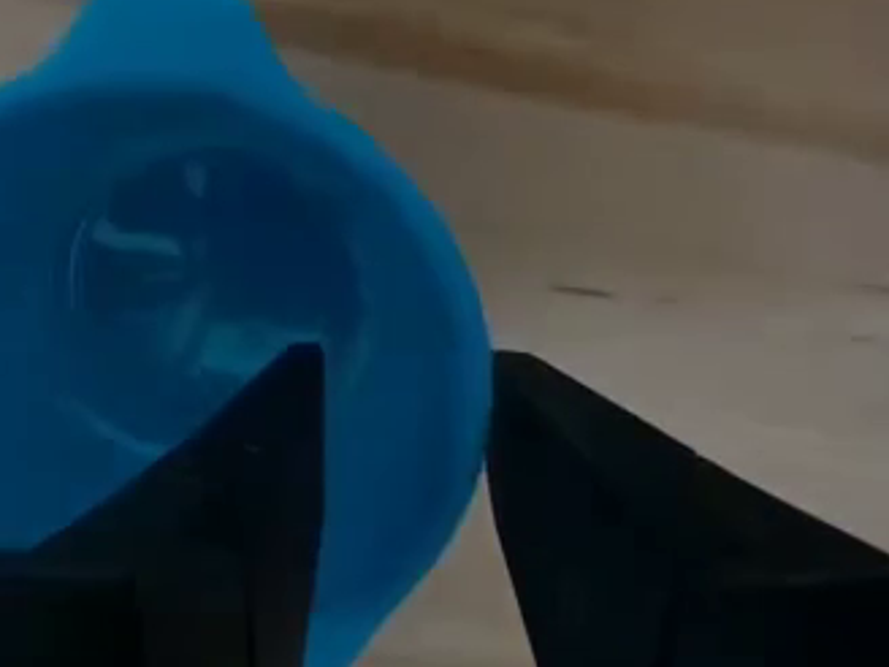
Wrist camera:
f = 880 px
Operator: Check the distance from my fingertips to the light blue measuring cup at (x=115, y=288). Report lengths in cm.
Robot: 4.8 cm
